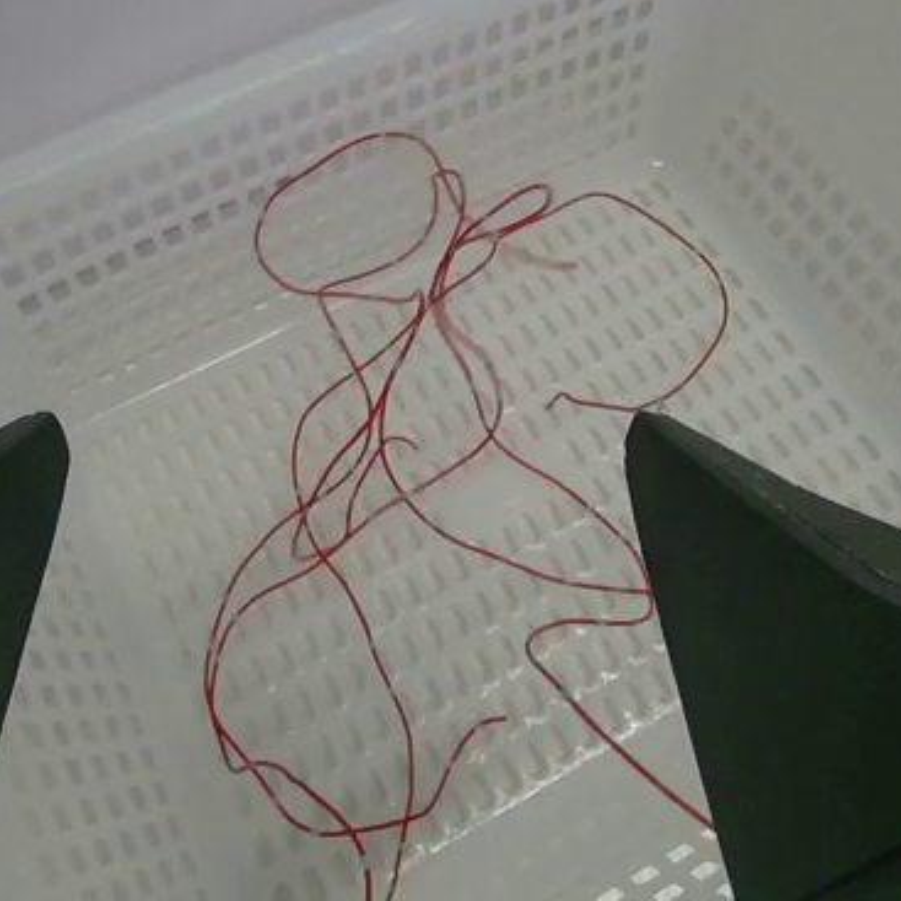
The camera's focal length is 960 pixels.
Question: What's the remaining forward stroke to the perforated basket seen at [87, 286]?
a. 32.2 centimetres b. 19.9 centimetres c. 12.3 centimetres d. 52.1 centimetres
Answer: c

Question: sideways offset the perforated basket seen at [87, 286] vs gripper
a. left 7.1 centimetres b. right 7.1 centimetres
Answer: a

